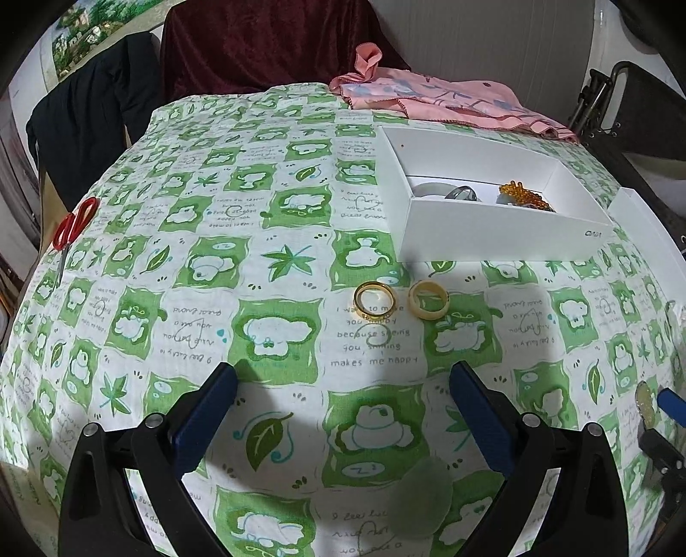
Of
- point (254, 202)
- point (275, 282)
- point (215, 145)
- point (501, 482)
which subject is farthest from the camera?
point (215, 145)

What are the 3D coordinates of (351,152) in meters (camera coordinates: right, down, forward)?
(0.006, -0.131, 0.225)

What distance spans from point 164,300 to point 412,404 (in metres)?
0.147

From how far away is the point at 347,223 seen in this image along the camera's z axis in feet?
0.545

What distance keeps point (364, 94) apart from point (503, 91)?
50.2cm

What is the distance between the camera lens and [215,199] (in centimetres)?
18.5

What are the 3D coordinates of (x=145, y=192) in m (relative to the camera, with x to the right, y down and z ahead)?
(-0.212, -0.106, 0.207)

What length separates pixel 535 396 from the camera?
10.1cm

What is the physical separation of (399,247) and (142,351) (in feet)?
0.519

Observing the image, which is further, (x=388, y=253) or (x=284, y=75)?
(x=284, y=75)

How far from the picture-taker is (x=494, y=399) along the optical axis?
0.256 ft

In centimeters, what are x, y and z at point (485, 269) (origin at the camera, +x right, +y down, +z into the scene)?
(8.9, -1.4, 14.8)

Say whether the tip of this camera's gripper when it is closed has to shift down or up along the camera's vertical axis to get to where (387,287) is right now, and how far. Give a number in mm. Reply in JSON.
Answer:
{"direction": "up", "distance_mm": 37}

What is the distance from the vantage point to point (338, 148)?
229 mm

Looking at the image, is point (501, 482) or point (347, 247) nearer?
point (501, 482)

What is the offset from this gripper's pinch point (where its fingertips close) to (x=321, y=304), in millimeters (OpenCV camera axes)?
(-11, -28, 2)

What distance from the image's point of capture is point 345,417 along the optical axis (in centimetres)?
10.2

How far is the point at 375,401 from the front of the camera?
0.106 meters

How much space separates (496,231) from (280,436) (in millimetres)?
152

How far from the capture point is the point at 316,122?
0.896ft

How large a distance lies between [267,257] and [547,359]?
0.568 ft

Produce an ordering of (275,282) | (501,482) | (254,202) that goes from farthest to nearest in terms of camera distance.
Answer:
(254,202) > (275,282) > (501,482)

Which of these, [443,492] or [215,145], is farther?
[215,145]

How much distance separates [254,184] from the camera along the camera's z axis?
0.195m

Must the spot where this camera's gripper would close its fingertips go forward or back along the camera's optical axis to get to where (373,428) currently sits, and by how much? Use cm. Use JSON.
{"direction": "back", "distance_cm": 3.1}

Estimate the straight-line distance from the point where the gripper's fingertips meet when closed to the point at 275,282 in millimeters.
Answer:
55

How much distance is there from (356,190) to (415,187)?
4.8 centimetres
